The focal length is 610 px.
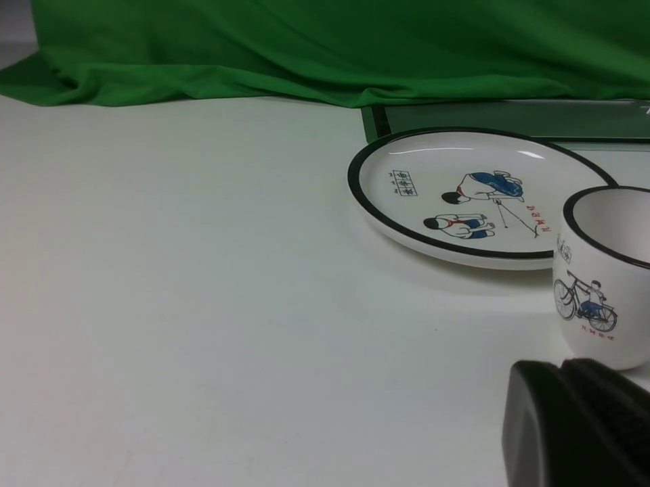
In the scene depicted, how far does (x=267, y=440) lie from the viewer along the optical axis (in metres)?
0.274

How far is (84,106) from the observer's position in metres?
0.585

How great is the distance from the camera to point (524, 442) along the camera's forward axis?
0.103 m

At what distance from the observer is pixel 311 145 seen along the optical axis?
1.742 feet

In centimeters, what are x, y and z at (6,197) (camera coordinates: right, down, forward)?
(-23.0, -3.3, 44.3)

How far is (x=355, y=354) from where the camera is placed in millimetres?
320

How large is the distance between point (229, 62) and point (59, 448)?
1.434 feet

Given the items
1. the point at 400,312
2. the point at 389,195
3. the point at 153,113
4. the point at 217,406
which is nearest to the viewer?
the point at 217,406

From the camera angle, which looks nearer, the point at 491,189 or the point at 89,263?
the point at 89,263

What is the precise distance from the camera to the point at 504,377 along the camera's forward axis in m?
0.310

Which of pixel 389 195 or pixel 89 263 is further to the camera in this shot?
pixel 389 195

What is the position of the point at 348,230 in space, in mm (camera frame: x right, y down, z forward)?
(16, -9, 420)

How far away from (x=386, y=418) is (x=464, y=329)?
0.261ft

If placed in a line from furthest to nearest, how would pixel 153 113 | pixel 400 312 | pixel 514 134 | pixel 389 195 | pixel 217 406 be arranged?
pixel 153 113 > pixel 514 134 > pixel 389 195 > pixel 400 312 > pixel 217 406

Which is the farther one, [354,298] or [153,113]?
[153,113]

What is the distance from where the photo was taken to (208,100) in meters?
0.609

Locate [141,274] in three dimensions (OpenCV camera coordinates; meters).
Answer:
(-0.112, 0.019, 0.372)

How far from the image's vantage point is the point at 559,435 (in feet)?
0.298

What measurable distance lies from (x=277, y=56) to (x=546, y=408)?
55.4 cm

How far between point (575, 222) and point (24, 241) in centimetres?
33.1

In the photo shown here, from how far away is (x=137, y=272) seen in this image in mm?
374

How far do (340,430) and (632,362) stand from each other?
0.149 m

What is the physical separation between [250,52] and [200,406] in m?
0.412
